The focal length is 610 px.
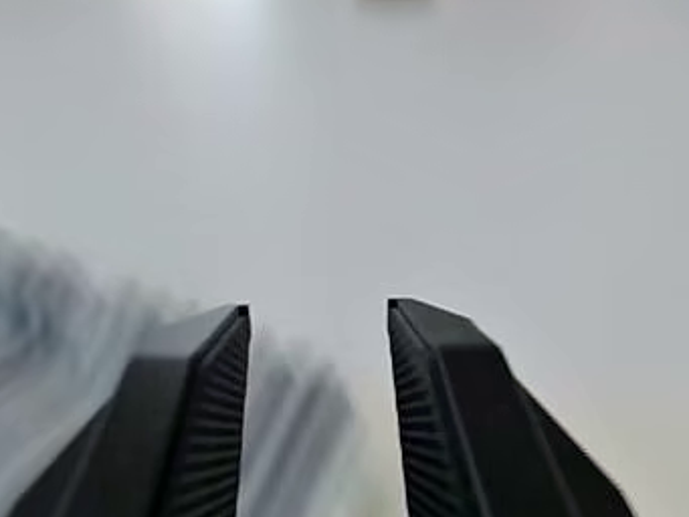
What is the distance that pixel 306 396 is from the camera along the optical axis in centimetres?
15.3

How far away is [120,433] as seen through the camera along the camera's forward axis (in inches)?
2.60

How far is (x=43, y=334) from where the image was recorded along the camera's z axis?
177 mm

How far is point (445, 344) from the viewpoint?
7.9 centimetres

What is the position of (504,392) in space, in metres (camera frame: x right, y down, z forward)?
(0.018, 0.015, 0.071)

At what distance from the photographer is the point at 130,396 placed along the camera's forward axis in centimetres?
7.0

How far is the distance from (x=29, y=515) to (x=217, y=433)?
23 mm

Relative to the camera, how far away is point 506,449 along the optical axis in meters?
0.065

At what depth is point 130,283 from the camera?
0.188m

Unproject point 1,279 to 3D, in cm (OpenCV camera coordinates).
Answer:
(-10.7, 0.7, 19.2)

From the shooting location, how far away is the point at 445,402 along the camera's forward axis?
70mm

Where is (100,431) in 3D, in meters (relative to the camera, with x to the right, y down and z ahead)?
(-0.026, 0.019, 0.066)

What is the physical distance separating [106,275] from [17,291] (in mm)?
26

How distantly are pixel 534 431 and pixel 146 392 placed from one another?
43 mm

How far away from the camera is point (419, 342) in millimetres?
81

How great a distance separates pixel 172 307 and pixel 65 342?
3.1 centimetres
